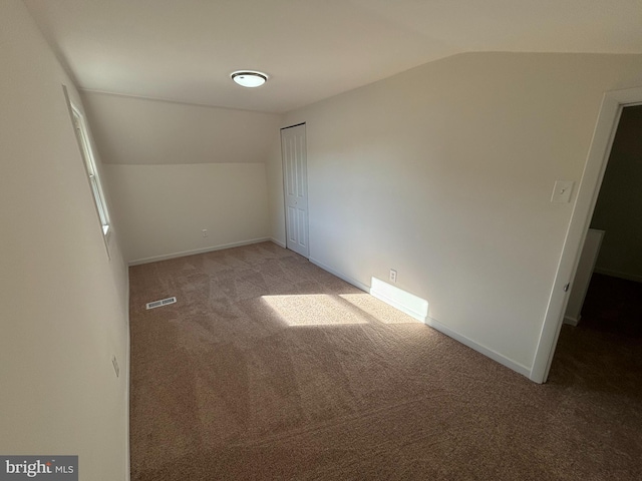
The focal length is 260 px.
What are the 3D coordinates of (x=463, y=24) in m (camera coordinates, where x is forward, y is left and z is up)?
(1.42, -0.79, 1.19)

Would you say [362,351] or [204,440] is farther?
[362,351]

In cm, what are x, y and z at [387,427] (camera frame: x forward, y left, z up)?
(158, -41, -114)

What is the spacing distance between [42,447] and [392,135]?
9.20 feet

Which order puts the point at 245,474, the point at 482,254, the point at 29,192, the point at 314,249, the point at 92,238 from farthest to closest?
the point at 314,249, the point at 482,254, the point at 92,238, the point at 245,474, the point at 29,192

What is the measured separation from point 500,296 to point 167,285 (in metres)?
3.76

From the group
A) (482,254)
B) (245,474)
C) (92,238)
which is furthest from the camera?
(482,254)

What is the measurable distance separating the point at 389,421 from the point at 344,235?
2.17m

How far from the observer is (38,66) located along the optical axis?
4.27 ft

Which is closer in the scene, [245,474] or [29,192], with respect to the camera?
[29,192]

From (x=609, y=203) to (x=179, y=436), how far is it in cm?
531

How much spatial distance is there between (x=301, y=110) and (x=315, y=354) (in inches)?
124

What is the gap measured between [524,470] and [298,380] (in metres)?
1.37

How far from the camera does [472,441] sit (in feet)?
4.89

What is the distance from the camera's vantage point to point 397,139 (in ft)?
8.20

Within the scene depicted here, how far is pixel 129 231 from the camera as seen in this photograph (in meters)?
4.04

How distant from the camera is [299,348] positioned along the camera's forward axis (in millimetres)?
2270

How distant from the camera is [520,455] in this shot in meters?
1.42

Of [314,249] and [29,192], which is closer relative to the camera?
[29,192]

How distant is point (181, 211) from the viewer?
14.4 ft

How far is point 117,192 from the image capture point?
3.85m

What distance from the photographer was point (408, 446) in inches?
57.9

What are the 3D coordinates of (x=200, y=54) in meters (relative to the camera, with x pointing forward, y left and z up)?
(1.83, 0.86, 1.32)
